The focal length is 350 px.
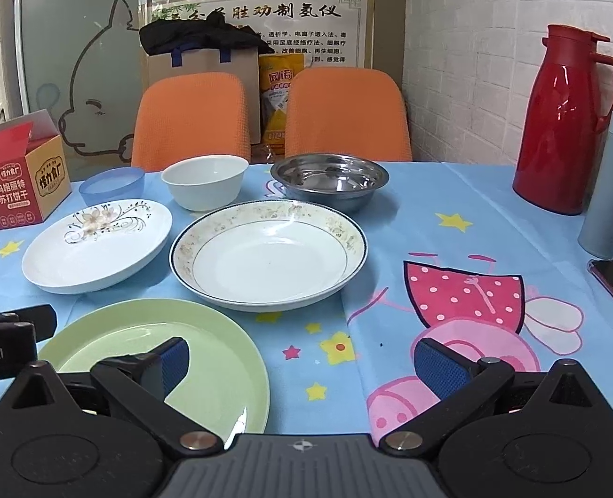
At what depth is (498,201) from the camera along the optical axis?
0.472m

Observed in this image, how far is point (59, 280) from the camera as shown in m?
0.303

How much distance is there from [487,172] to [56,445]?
68.1 centimetres

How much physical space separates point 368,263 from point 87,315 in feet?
0.844

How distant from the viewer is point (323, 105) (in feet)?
3.174

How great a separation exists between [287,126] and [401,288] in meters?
0.790

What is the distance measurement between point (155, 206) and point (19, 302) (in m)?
0.197

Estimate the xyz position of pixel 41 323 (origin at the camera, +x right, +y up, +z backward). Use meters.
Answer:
(-0.139, -0.039, -0.143)

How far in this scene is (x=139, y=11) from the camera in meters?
1.103

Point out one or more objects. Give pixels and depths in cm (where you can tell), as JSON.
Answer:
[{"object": "red thermos", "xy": [568, 121], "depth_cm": 38.9}, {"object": "steel bowl", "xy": [328, 179], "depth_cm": 46.6}, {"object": "gold-rimmed deep plate", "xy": [267, 252], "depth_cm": 35.1}, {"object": "green plate", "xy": [210, 351], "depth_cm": 23.8}, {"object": "white floral plate", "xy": [93, 248], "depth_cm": 36.1}, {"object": "blue bowl", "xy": [114, 184]}]

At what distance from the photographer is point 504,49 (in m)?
0.637

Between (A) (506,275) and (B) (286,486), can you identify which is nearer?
(B) (286,486)

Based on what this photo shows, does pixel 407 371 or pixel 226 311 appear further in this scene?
pixel 226 311

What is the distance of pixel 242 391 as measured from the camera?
20.9 cm

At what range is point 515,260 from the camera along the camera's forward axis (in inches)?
13.36

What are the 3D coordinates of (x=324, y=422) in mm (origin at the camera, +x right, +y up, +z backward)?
(11, -104, -194)

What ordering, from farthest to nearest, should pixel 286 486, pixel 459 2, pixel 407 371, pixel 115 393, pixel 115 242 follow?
pixel 459 2, pixel 115 242, pixel 407 371, pixel 115 393, pixel 286 486

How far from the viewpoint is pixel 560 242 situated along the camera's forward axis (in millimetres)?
371
